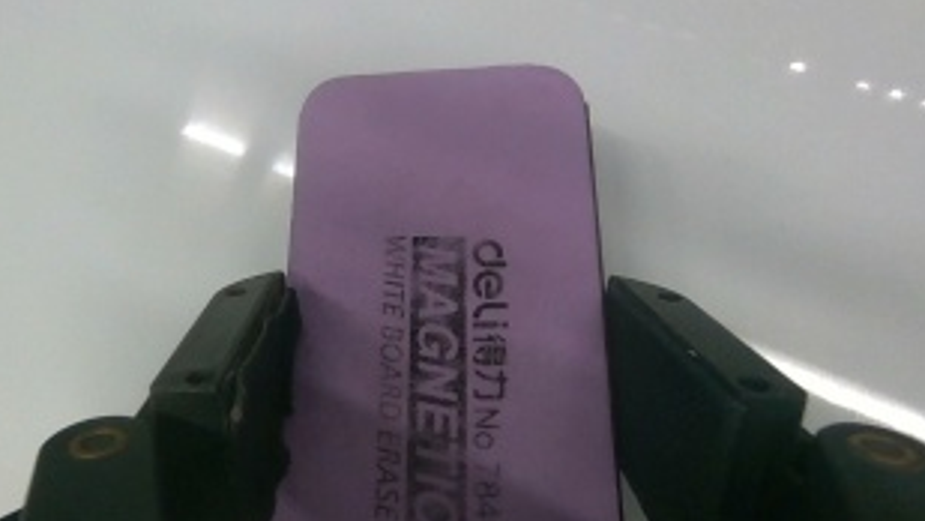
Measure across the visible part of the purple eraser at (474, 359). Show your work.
Physical span ≈ 4.1 cm
Endpoints: (297, 359), (606, 359)
Span in pixels = 606 − 297 = 309 px
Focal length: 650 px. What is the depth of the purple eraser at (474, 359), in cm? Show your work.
Distance = focal length × physical span / span in pixels = 650 × 4.1 / 309 = 8.6 cm
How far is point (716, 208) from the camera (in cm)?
13.3
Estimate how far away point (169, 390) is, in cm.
6.7
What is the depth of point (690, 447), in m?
0.071
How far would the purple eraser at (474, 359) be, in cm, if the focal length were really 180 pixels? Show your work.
Distance = focal length × physical span / span in pixels = 180 × 4.1 / 309 = 2.4 cm
